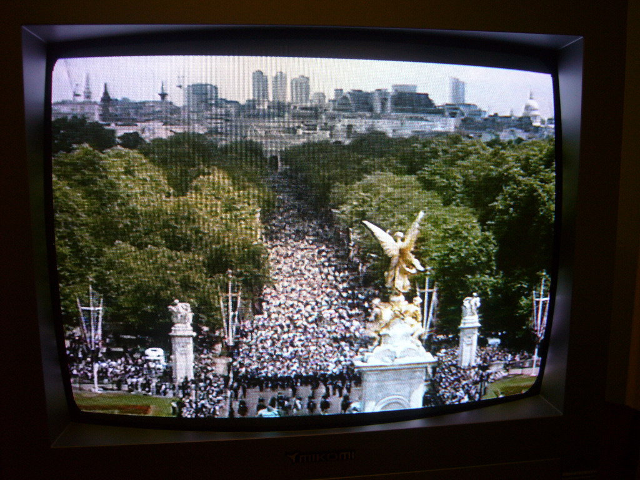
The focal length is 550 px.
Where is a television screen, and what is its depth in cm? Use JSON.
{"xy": [300, 236], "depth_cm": 35.2}
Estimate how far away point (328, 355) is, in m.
0.360
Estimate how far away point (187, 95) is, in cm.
33.8
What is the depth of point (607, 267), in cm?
36.4
